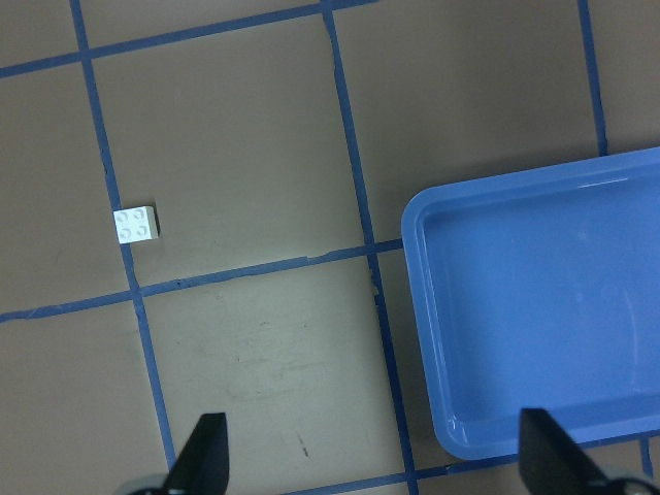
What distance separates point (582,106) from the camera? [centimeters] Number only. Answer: 46.2
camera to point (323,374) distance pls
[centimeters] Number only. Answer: 48.7
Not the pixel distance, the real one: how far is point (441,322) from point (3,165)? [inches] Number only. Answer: 18.3
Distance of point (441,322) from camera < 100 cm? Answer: yes
